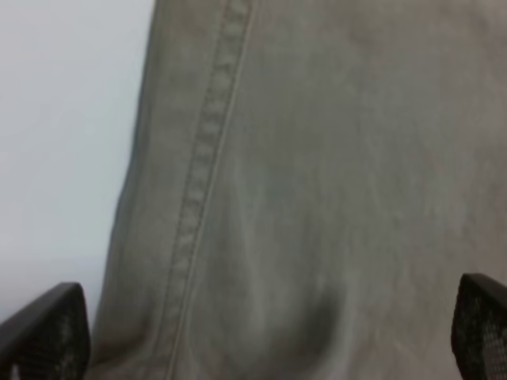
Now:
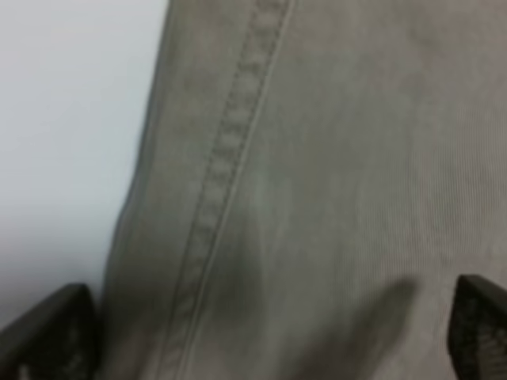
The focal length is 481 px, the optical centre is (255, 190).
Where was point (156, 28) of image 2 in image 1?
[140, 37]
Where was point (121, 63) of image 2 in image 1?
[112, 68]
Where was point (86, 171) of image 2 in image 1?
[87, 163]
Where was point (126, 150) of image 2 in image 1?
[120, 143]
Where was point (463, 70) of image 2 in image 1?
[397, 59]
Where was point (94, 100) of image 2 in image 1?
[91, 101]
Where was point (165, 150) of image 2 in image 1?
[155, 139]
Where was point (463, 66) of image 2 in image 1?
[397, 57]
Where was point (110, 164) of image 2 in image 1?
[107, 156]
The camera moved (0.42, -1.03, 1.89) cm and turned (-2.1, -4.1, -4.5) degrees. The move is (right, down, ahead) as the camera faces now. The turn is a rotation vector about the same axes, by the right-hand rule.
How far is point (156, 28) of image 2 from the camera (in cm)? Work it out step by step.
Same point in image 1: (140, 37)
Lens distortion: small
Without the rotation = (140, 37) rotated by (2.1, 4.1, 4.5) degrees = (188, 12)
Parallax in x = 188 - 156 = 32 px
Pixels from centre = 188 - 255 = -67 px
Depth = (focal length * move right - pixels from centre * move ahead) / parallax = (481 * 0.42 - (-67) * 1.89) / 32 = (202.02 - (-126.63)) / 32 = 328.65 / 32 = 10.3 cm
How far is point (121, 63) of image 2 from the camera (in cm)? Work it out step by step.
Same point in image 1: (112, 68)
Lens distortion: small
Without the rotation = (112, 68) rotated by (2.1, 4.1, 4.5) degrees = (158, 42)
Parallax in x = 158 - 121 = 37 px
Pixels from centre = 158 - 255 = -97 px
Depth = (focal length * move right - pixels from centre * move ahead) / parallax = (481 * 0.42 - (-97) * 1.89) / 37 = (202.02 - (-183.33)) / 37 = 385.35 / 37 = 10.4 cm
